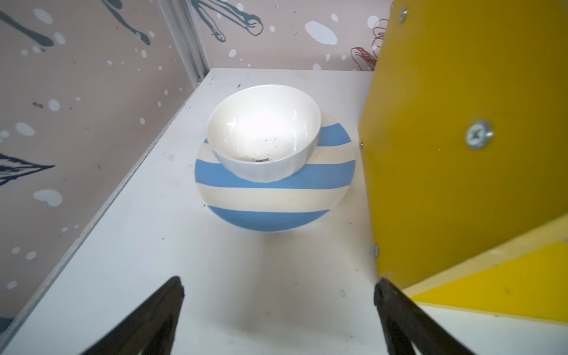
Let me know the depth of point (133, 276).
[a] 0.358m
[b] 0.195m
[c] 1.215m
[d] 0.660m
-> b
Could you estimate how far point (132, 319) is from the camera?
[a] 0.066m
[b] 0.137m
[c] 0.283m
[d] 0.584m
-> a
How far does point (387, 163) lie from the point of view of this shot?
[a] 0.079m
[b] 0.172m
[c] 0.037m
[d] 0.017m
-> b
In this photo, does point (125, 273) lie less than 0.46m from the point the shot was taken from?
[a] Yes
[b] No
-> a
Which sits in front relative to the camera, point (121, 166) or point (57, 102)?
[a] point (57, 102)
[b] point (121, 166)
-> a
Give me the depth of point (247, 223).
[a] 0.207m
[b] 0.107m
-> a
